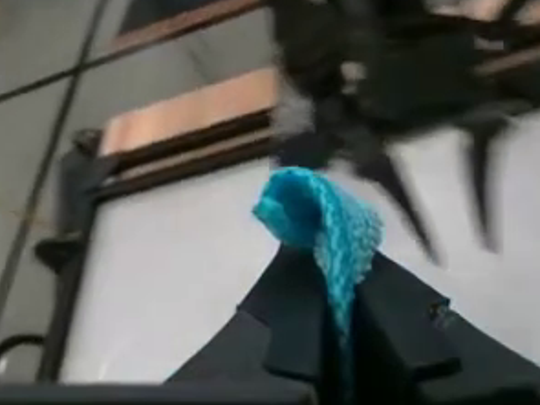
What's the front-to-back distance from pixel [526, 231] to pixel [99, 76], relative to the camera (feet)? Round it. Answer in JSON.
Answer:
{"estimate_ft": 7}
I want to know how far pixel [2, 120] is from the camera. Report lengths in feet. Round it. Answer in JSON.
Answer:
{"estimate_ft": 10}
What's the depth to pixel [405, 28] (feet)? Round it. Answer in JSON.
Answer:
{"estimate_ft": 1}
From where the camera sits, does pixel [248, 63] lie nearer than pixel [112, 57]? Answer in JSON.
Answer:
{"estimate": true}
How far from the camera would you say pixel [112, 140] is (feet)? Round it. Answer in JSON.
Answer:
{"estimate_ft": 3}
Next, the distance between pixel [2, 120] and pixel [112, 57]. Report lengths in feet. Round it. Answer in JSON.
Answer:
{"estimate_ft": 2}
What is the distance between pixel [405, 28] and pixel [112, 140], measured point to point (feet)? Round it. Answer in JSON.
Answer:
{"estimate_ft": 2}
